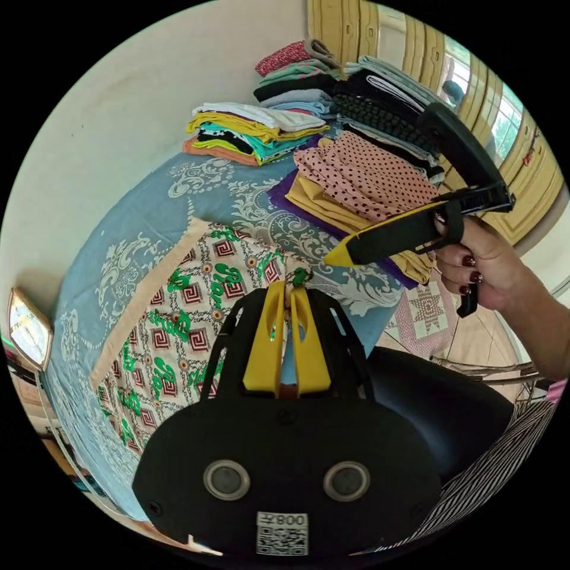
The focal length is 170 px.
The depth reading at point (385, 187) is 0.299 m.
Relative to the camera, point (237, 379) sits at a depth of 0.062 m.
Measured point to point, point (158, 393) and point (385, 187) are 0.642 m apart.
